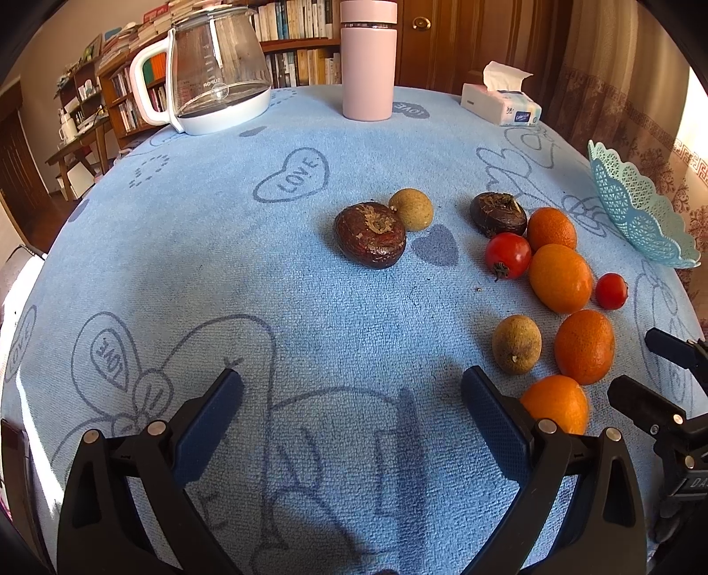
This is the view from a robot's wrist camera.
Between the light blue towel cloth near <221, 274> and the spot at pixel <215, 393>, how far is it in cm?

8.1 cm

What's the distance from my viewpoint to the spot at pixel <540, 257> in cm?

12.9 cm

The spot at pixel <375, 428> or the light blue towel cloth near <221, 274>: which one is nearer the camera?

the spot at pixel <375, 428>

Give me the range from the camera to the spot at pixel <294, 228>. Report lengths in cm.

16.8 cm

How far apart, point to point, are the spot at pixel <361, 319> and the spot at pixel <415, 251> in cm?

5.7 cm

